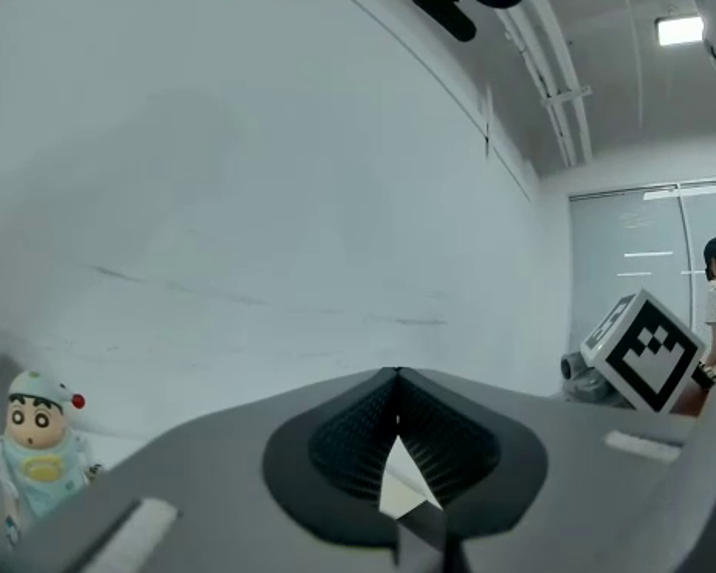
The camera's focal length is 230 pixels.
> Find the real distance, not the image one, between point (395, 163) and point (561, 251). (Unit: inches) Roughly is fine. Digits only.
77
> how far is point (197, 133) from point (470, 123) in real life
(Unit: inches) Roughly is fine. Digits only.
49
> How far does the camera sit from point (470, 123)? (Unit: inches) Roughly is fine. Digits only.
38
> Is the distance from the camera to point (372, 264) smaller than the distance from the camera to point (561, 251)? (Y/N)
Y.
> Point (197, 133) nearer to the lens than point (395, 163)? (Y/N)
Y.
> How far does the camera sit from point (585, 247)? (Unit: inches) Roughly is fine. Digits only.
58
